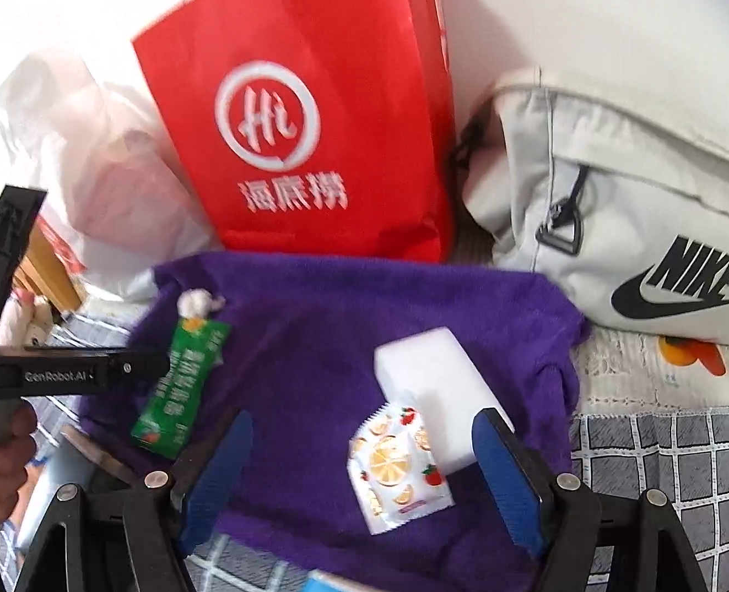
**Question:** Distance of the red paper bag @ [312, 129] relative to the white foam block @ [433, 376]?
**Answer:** About 176 millimetres

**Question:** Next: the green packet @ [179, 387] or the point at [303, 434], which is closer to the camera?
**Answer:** The point at [303, 434]

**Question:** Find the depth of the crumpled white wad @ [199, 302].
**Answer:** About 288 millimetres

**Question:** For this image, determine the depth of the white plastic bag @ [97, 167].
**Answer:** About 233 millimetres

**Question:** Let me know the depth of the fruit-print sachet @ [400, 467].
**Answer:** About 153 millimetres

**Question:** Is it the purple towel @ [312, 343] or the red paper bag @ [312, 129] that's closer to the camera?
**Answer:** The red paper bag

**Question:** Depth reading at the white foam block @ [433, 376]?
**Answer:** About 180 millimetres

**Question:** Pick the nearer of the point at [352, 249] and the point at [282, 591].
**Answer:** The point at [282, 591]

